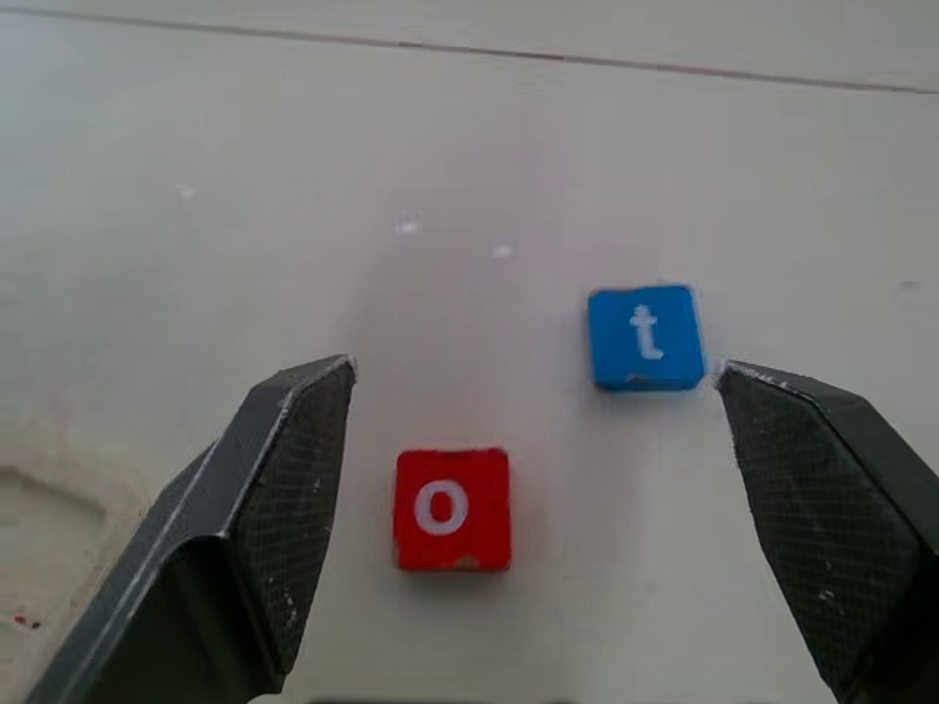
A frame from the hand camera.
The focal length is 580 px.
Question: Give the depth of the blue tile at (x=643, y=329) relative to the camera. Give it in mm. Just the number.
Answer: 173

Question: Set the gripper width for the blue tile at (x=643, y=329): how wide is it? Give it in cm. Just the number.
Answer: 3.2

